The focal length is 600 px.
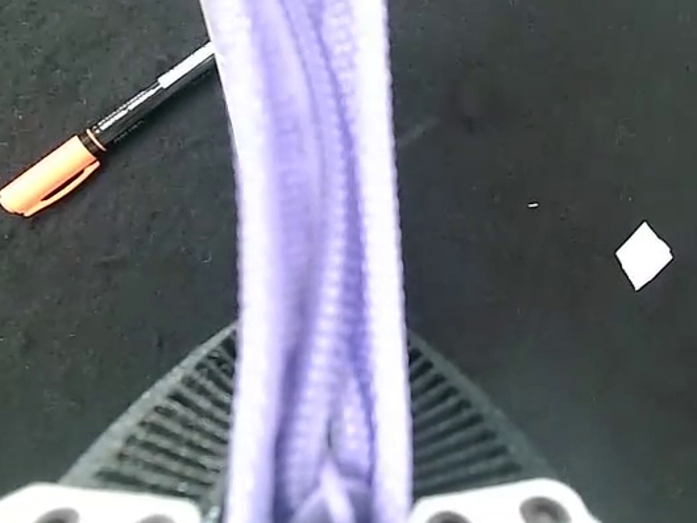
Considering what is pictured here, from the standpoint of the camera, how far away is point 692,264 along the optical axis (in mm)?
265

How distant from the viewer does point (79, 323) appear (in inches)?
9.76

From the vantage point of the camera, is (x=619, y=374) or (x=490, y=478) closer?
(x=490, y=478)

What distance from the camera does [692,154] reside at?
26.3cm

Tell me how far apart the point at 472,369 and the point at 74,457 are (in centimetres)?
17.0

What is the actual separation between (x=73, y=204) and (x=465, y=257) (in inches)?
6.49

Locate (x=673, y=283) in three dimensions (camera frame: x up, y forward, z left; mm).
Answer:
(-10, 265, -144)

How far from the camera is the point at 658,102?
0.855 ft

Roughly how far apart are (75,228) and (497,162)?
7.03 inches

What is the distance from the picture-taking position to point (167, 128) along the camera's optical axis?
0.246m

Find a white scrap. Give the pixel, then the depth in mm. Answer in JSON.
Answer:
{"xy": [644, 256], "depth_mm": 264}

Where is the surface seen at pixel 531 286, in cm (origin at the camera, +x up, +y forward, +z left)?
(-1.1, 26.1, -8.0)

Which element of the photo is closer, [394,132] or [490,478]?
[490,478]

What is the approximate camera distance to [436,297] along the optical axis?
0.258 metres

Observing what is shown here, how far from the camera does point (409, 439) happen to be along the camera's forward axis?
0.094 metres

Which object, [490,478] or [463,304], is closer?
[490,478]

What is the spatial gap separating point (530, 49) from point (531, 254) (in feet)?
0.292

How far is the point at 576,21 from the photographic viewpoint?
25.6cm
